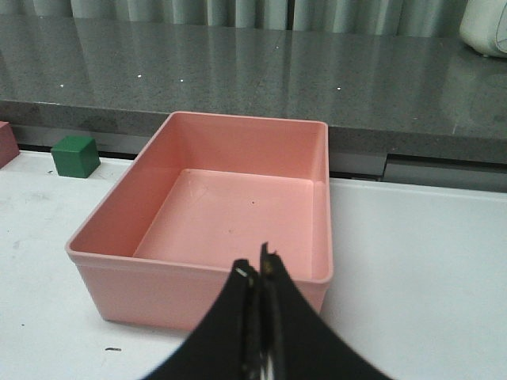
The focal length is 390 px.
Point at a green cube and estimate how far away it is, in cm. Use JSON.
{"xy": [74, 153], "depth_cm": 60.2}
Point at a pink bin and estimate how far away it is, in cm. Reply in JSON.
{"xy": [219, 185], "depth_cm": 60.6}
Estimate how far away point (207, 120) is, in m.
0.594
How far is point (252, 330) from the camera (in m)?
0.087
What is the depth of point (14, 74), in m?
0.752
